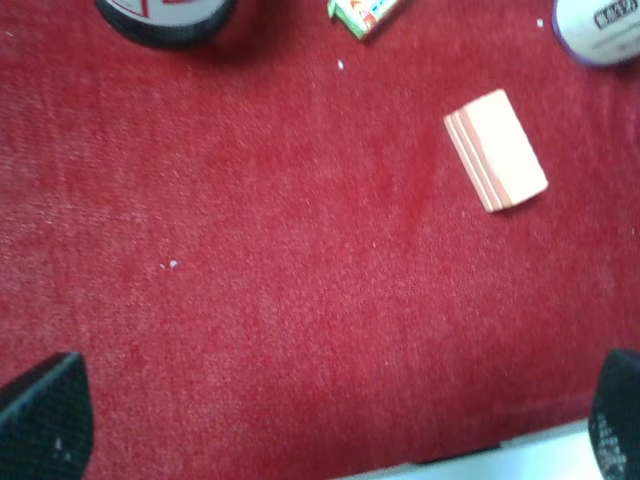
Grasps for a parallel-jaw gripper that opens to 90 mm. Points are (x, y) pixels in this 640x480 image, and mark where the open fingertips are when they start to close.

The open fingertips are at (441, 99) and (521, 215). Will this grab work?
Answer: Yes

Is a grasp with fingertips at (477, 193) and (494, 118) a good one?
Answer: No

